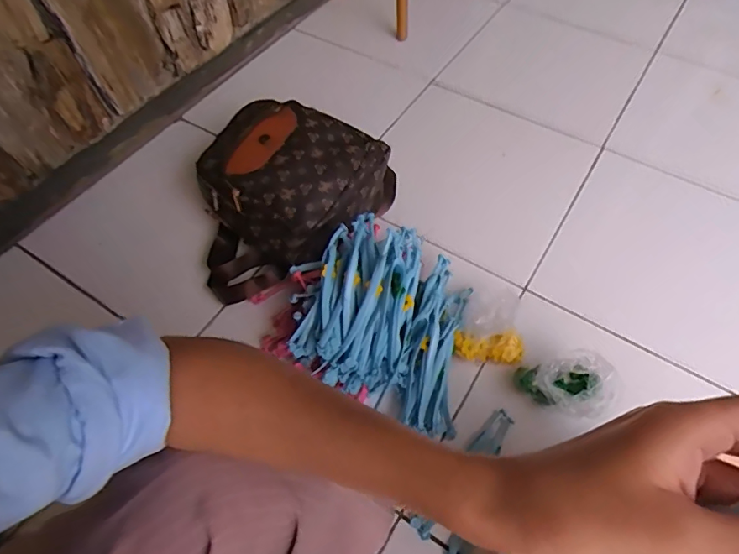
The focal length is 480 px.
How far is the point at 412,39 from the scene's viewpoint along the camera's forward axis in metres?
1.125

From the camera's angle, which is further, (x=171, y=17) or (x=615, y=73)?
(x=615, y=73)

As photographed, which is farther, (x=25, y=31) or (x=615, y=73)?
(x=615, y=73)

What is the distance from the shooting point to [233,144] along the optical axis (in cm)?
77.1

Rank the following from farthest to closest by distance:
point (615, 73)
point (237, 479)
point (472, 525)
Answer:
point (615, 73), point (237, 479), point (472, 525)

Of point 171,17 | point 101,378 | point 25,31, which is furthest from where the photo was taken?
point 171,17

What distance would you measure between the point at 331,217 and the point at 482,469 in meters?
0.572

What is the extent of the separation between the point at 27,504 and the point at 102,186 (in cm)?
79.1

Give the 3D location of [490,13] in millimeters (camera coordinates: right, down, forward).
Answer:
(299, -655, 1182)

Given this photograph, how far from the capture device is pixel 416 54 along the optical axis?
1.114m

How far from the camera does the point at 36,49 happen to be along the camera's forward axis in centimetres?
72.2

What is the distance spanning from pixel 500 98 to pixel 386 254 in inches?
27.47

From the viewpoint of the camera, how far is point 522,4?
3.906ft

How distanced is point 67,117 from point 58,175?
0.345ft

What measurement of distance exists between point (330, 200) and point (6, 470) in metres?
0.569

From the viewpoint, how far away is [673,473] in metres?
0.167

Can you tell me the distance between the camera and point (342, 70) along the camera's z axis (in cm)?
109.9

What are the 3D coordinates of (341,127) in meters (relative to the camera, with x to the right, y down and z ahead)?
(-0.045, -0.243, 0.774)

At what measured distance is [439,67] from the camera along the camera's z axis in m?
1.098

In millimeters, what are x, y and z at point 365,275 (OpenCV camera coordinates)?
(-5, -2, 662)

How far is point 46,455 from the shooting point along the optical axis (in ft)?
0.687

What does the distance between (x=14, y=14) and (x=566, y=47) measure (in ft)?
3.630

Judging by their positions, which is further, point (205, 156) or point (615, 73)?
point (615, 73)
